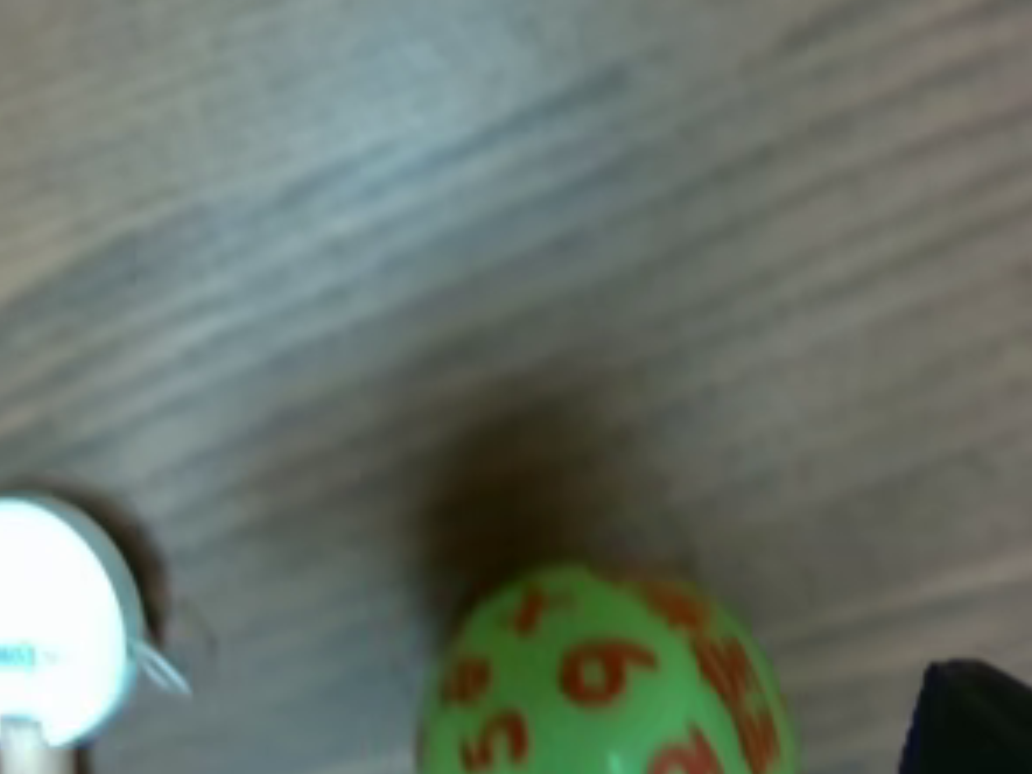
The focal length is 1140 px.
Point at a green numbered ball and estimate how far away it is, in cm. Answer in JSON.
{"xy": [606, 740], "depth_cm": 17.1}
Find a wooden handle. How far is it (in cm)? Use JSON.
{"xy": [36, 768], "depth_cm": 22.9}
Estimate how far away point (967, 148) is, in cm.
22.6
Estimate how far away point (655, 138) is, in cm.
23.0
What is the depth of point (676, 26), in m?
0.230
